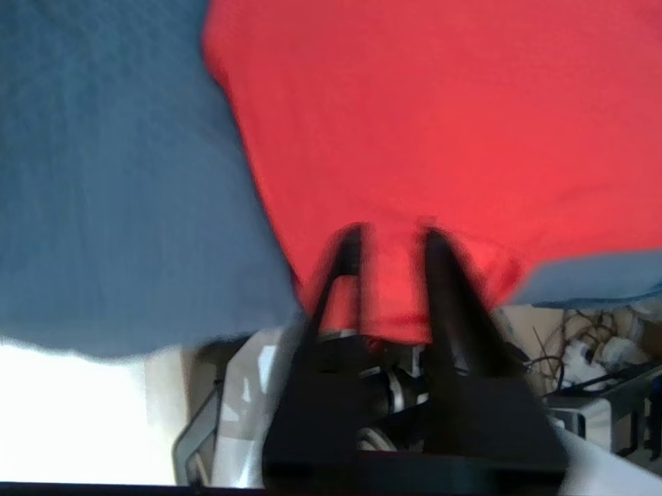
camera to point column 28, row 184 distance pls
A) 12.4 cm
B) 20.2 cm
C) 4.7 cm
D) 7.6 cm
B) 20.2 cm
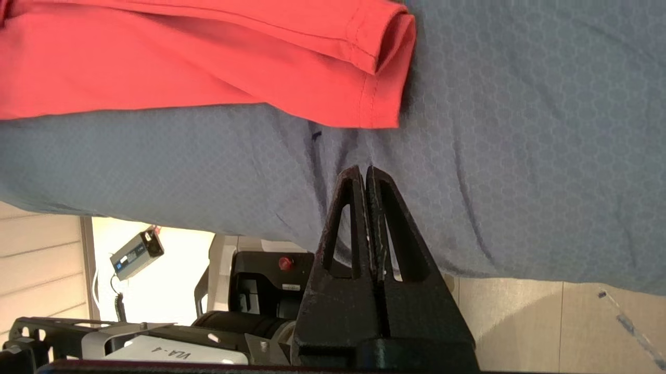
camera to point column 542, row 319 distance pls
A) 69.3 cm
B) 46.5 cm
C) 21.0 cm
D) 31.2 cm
A) 69.3 cm
